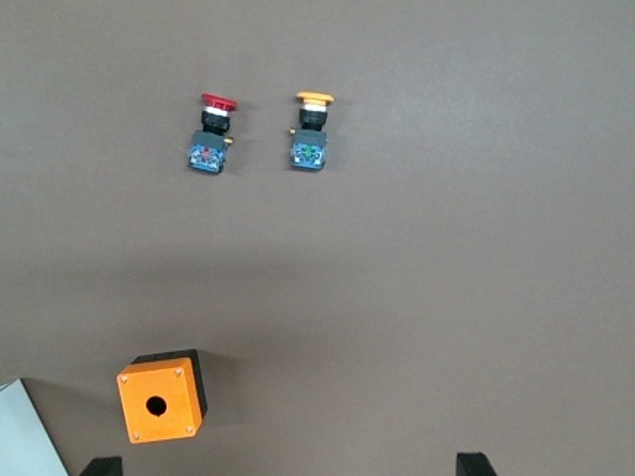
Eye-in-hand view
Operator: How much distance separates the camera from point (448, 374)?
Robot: 0.64 m
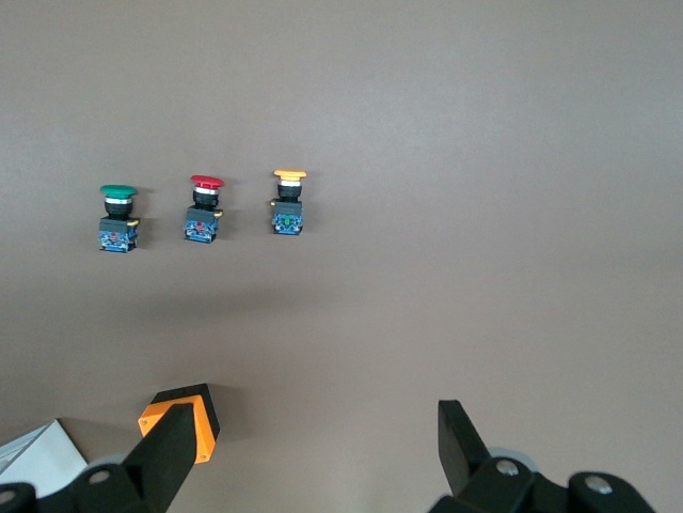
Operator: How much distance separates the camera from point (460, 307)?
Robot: 0.57 m
